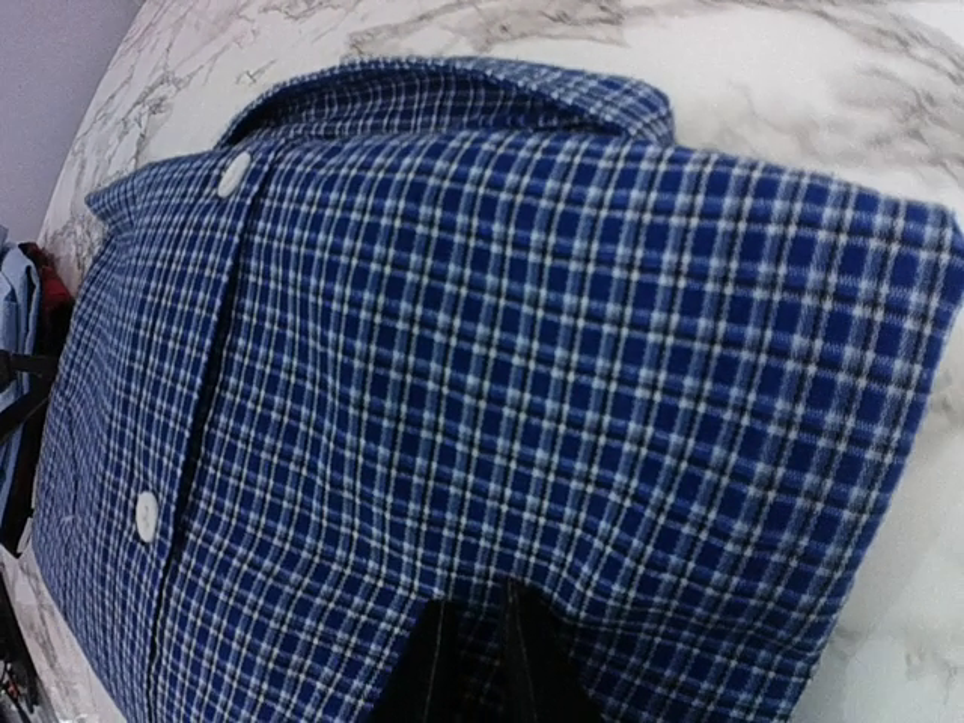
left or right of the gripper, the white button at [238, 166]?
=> left
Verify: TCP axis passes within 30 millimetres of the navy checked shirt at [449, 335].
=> no
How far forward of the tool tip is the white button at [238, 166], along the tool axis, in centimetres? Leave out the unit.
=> 8.0
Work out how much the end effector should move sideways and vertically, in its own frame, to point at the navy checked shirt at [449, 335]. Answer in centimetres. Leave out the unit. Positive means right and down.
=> -0.5, -4.8
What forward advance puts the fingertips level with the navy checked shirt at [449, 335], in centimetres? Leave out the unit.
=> 2.9
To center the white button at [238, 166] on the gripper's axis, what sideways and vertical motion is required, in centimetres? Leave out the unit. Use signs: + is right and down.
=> -6.6, -7.9
